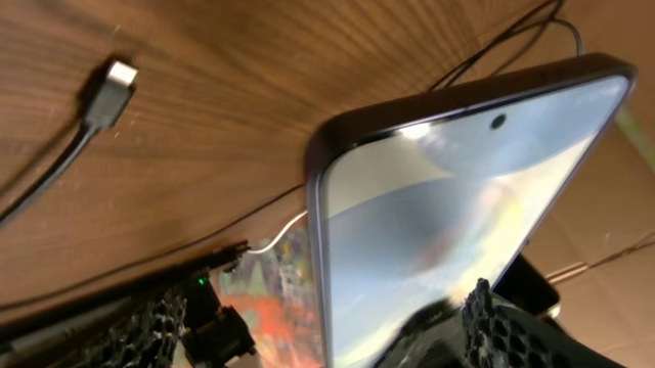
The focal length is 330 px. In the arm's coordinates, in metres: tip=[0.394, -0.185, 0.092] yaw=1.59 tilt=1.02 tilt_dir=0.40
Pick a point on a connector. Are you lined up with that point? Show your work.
Connector: at (115, 92)
Where the gripper would land if it went straight down: (170, 29)
Offset right in the picture ~ -0.028 m
Offset up in the picture ~ -0.007 m
Picture right, in the arm's axes = (cos(yaw), sin(yaw)) = (cos(1.59), sin(1.59)) = (-0.019, 1.000)
Picture up, in the arm's axes = (-sin(yaw), cos(yaw)) = (-1.000, -0.019)
Move = offset right * picture right + offset up * picture up = -0.028 * (-0.019, 1.000) + (-0.007) * (-1.000, -0.019) = (0.008, -0.028) m
Target = tip + move = (0.394, -0.185) + (0.008, -0.028) = (0.402, -0.213) m
Distance to move = sqrt(0.008**2 + (-0.028)**2) = 0.029 m
Lined up (within 0.02 m)? 0.029 >= 0.02, so no
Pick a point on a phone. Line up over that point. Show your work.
Phone: at (440, 168)
Where the gripper would land if it went straight down: (170, 29)
Offset right in the picture ~ 0.039 m
Offset up in the picture ~ 0.029 m (as if seen from straight overhead; perspective puts the point's pixel below the landing spot)
Picture right, in the arm's axes = (cos(yaw), sin(yaw)) = (cos(1.59), sin(1.59)) = (-0.019, 1.000)
Picture up, in the arm's axes = (-sin(yaw), cos(yaw)) = (-1.000, -0.019)
Move = offset right * picture right + offset up * picture up = 0.039 * (-0.019, 1.000) + 0.029 * (-1.000, -0.019) = (-0.030, 0.038) m
Target = tip + move = (0.394, -0.185) + (-0.030, 0.038) = (0.364, -0.147) m
Distance to move = sqrt((-0.030)**2 + 0.038**2) = 0.048 m
Lined up before the move (within 0.02 m)? 0.048 >= 0.02, so no
